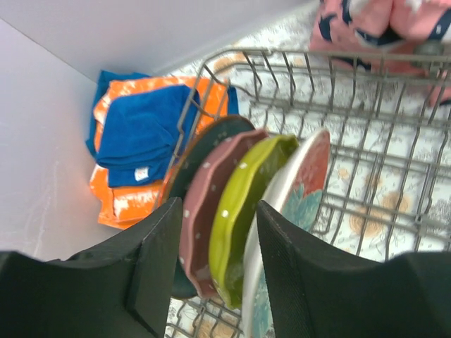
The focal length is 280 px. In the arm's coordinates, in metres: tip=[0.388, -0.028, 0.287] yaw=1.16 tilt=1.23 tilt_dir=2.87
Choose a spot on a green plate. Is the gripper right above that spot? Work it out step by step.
Green plate: pixel (229, 126)
Going straight down, the gripper lands at: (290, 242)
Error right in the image ≈ -0.033 m
Error up in the image ≈ 0.109 m
Image right, in the arm's axes = (cos(yaw), sin(yaw)) = (cos(1.16), sin(1.16)) = (0.399, 0.917)
Image up, in the arm's axes = (-sin(yaw), cos(yaw)) = (-0.917, 0.399)
Move = error right × image right + error up × image up = -0.033 × (0.399, 0.917) + 0.109 × (-0.917, 0.399) = (-0.113, 0.013) m
Target = tip + move = (0.388, -0.028) + (-0.113, 0.013) = (0.275, -0.015) m
Length of the move = √((-0.113)² + 0.013²) = 0.114 m
Lined up (within 0.02 m)? 0.114 ≥ 0.02, so no
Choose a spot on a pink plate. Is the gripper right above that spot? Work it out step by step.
Pink plate: pixel (202, 197)
Going straight down, the gripper lands at: (290, 242)
Error right in the image ≈ -0.044 m
Error up in the image ≈ 0.024 m
Image right, in the arm's axes = (cos(yaw), sin(yaw)) = (cos(1.16), sin(1.16)) = (0.399, 0.917)
Image up, in the arm's axes = (-sin(yaw), cos(yaw)) = (-0.917, 0.399)
Move = error right × image right + error up × image up = -0.044 × (0.399, 0.917) + 0.024 × (-0.917, 0.399) = (-0.040, -0.031) m
Target = tip + move = (0.388, -0.028) + (-0.040, -0.031) = (0.348, -0.059) m
Length of the move = √((-0.040)² + (-0.031)²) = 0.051 m
Lined up (within 0.02 m)? 0.051 ≥ 0.02, so no
